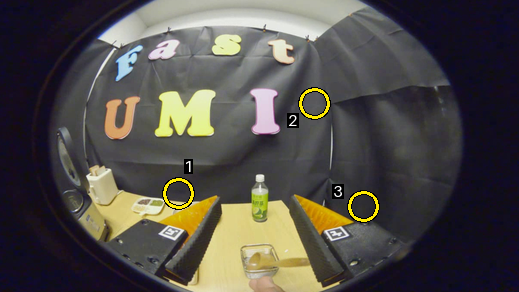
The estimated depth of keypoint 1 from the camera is 0.66 m.
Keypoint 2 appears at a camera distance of 0.82 m.
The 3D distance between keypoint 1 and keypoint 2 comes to 1.05 m.
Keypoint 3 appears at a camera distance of 0.56 m.
